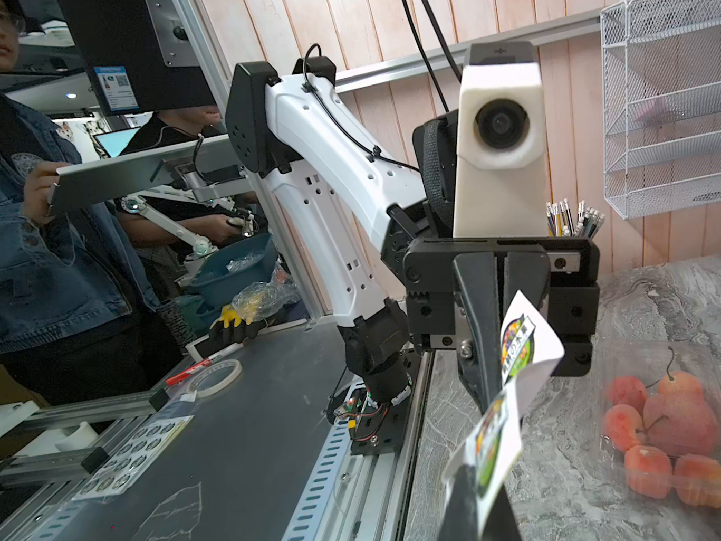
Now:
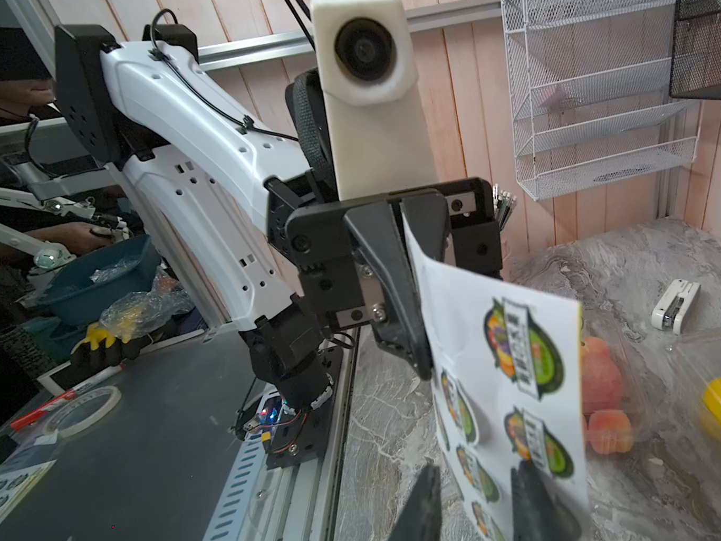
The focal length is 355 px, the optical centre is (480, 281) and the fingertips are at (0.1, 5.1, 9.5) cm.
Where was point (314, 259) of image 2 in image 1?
[421, 289]
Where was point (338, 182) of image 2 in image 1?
[454, 226]
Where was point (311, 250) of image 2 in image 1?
[421, 282]
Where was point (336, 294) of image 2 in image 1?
[433, 321]
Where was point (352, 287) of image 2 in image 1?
[448, 318]
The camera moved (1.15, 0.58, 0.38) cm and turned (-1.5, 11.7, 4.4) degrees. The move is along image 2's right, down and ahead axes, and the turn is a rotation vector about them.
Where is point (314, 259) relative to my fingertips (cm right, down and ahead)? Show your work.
In image 1: (421, 289)
Lens distortion: small
Without the rotation = (421, 289) rotated by (1.5, -11.7, -4.4) degrees = (343, 288)
Disparity in x = 343 − 314 = 29 px
Pixels from centre = 343 − 480 = -137 px
Depth = (focal length × move right − pixels from centre × move ahead) ÷ disparity = (355 × 1.15 − (-137) × 0.38) ÷ 29 = (408.25 − (-52.06)) ÷ 29 = 460.31 ÷ 29 = 15.9 cm
Right of the camera = (x − centre x) × depth ÷ focal length = (314 − 480) × 15.9 ÷ 355 = -7.4 cm
Down from the camera = (y − centre y) × depth ÷ focal length = (259 − 281) × 15.9 ÷ 355 = -1.0 cm
From the fingertips = (right, down, depth) − fingertips = (-7.4, -1.0, 15.9) − (0.1, 5.1, 9.5) = (-7.5, -6.1, 6.4) cm
Would the fingertips close on that exact spot? no
